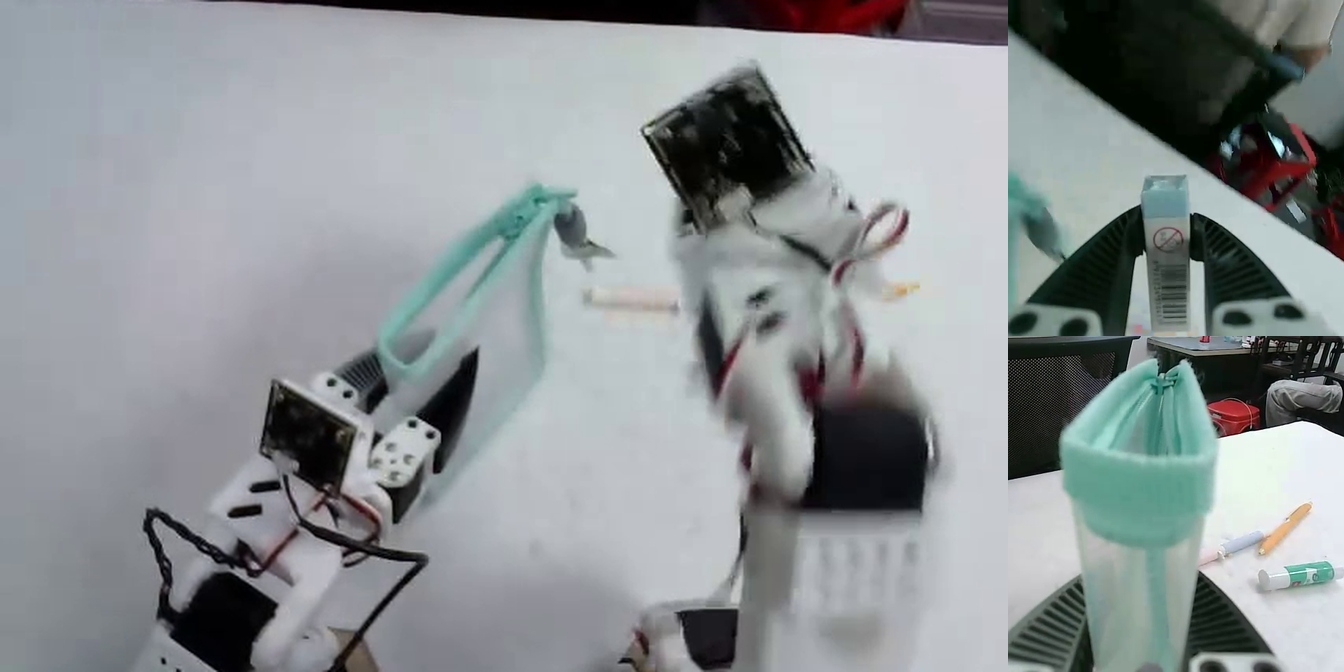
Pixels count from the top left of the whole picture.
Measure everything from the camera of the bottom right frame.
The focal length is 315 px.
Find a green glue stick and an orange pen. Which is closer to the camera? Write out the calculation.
Green glue stick: at (1300, 576), depth ≈ 30.4 cm
Orange pen: at (1286, 528), depth ≈ 37.8 cm
Comparison: 30.4 < 37.8
Answer: green glue stick
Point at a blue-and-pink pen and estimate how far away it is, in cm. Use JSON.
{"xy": [1233, 547], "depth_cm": 34.9}
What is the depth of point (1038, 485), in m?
0.461
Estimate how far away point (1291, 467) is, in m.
0.522
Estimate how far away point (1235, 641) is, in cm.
11.3
